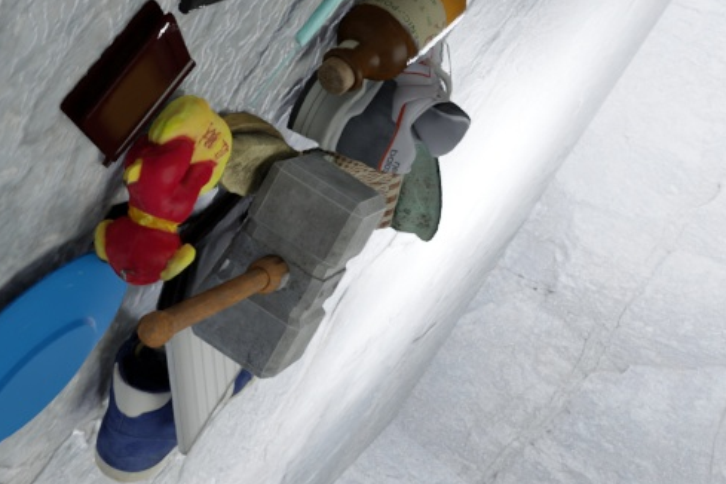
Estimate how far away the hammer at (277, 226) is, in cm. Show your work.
Edge pixels: (343, 169), (219, 352)
Physical size across the line of sight ≈ 15.9 cm
Size in pixels = sqrt((343 - 219)^2 + (352 - 169)^2) = 221 px
Focal length ≈ 1360 px
Distance from the camera = focal length * physical size / size in pixels = 1360 * 15.9 / 221 = 97.8 cm
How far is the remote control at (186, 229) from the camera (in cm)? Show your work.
Edge pixels: (102, 211), (225, 209)
Physical size across the line of sight ≈ 9.3 cm
Size in pixels = sqrt((225 - 102)^2 + (211 - 209)^2) = 123 px
Distance from the camera = focal length * physical size / size in pixels = 1360 * 9.3 / 123 = 102.8 cm
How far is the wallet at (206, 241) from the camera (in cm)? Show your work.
Edge pixels: (238, 196), (155, 309)
Physical size across the line of sight ≈ 12.0 cm
Size in pixels = sqrt((238 - 155)^2 + (309 - 196)^2) = 140 px
Distance from the camera = focal length * physical size / size in pixels = 1360 * 12.0 / 140 = 116.6 cm
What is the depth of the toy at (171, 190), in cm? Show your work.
Edge pixels: (205, 99), (128, 283)
Physical size across the line of sight ≈ 13.7 cm
Size in pixels = sqrt((205 - 128)^2 + (283 - 99)^2) = 199 px
Distance from the camera = focal length * physical size / size in pixels = 1360 * 13.7 / 199 = 93.6 cm
